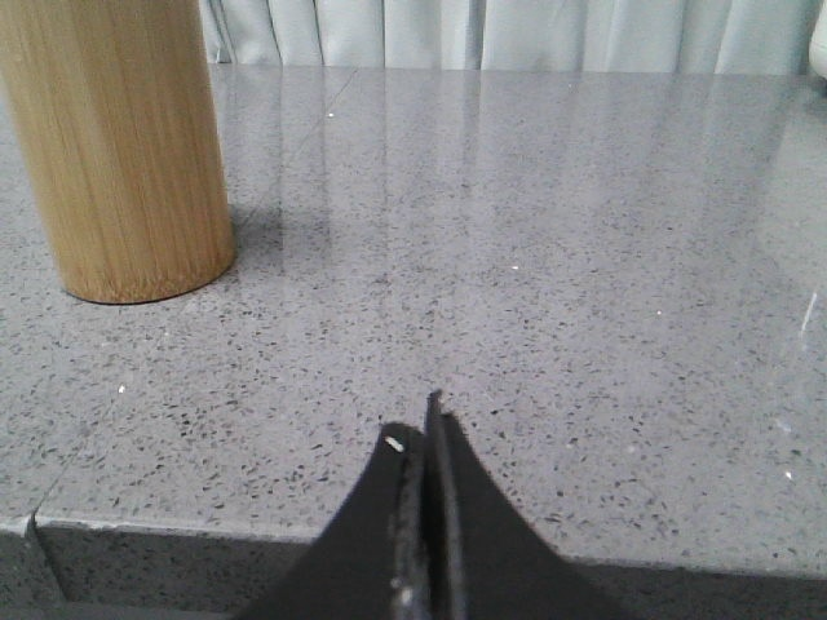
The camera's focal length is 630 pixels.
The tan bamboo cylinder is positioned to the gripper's left.
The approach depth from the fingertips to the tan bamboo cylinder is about 15 centimetres.
